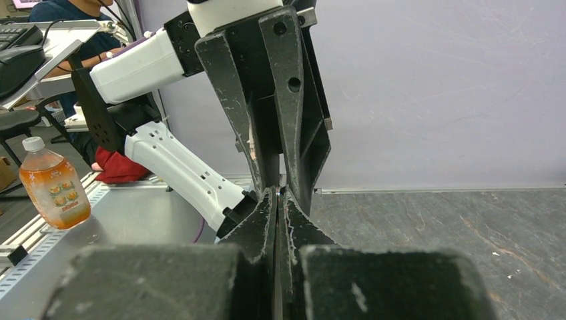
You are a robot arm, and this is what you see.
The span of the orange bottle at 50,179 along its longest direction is 19.6 centimeters.
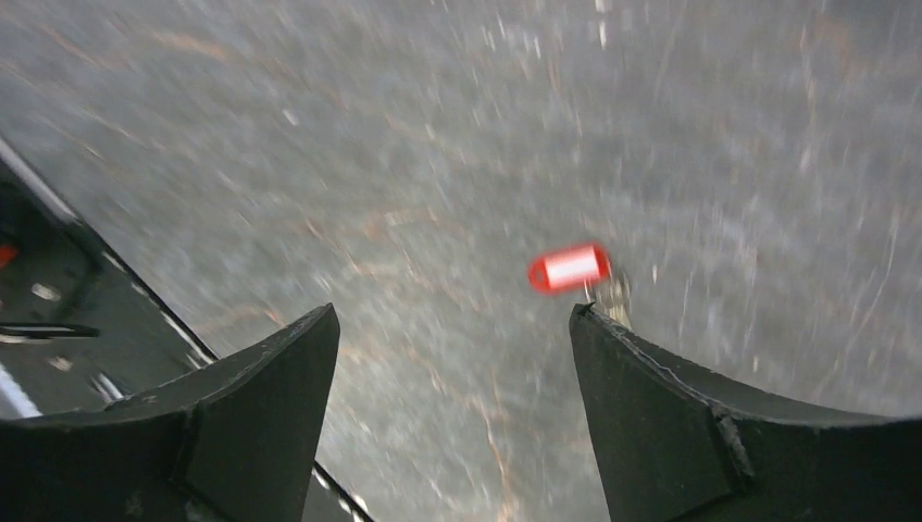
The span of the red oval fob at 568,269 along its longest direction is 4.8 centimeters.
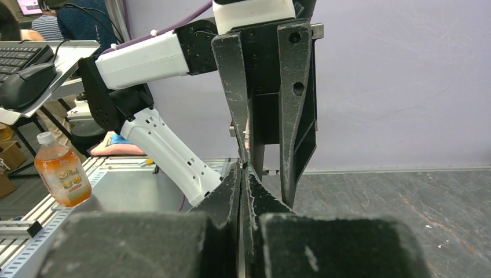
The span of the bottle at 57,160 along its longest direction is 19.9 centimeters.
